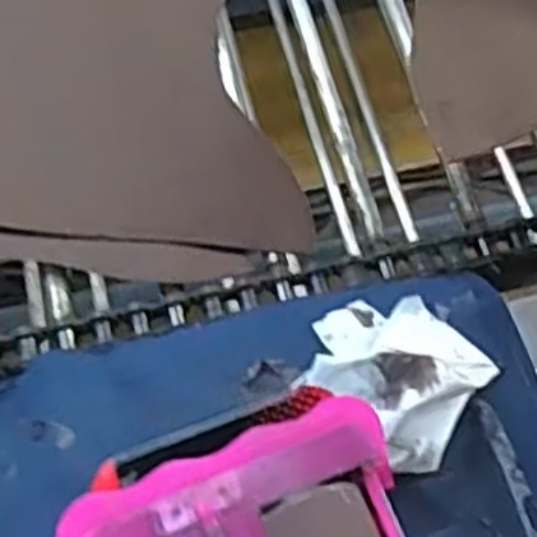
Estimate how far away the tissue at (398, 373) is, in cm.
43.1
